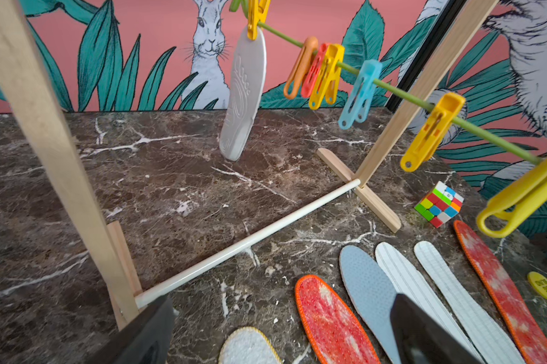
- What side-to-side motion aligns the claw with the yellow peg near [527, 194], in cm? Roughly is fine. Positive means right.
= +15
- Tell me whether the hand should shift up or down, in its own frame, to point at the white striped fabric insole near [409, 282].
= down
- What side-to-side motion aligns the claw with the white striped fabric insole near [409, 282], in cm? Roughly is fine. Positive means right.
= +21
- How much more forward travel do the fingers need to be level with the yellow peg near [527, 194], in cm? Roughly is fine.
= 6
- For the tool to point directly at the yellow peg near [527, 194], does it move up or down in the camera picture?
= up
